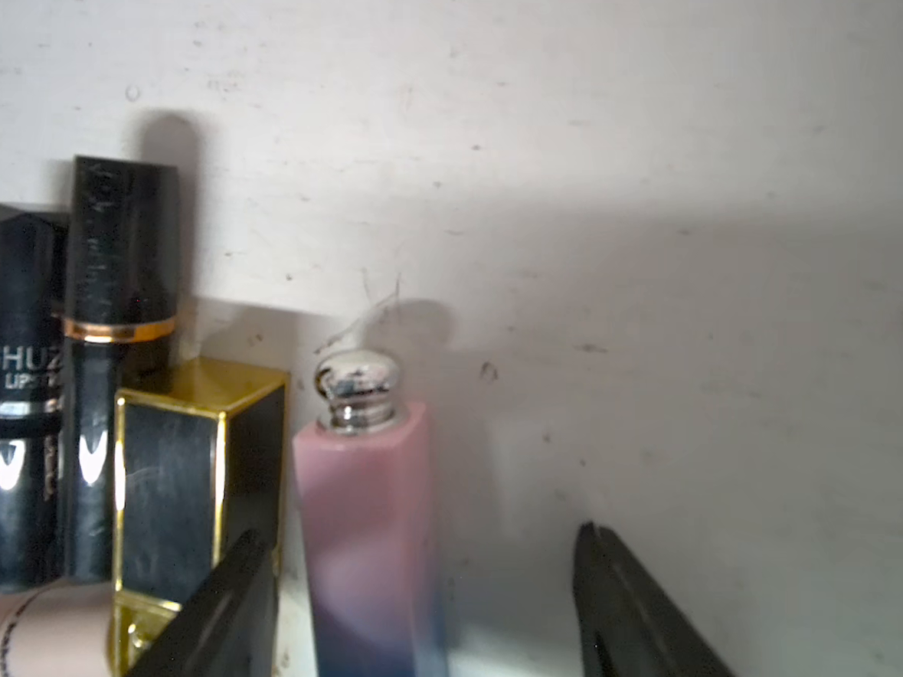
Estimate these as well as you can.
I need to point straight at the pink-and-blue lipstick located at <368, 524>. How much left/right, how much up/down?
Left 10 mm, up 12 mm.
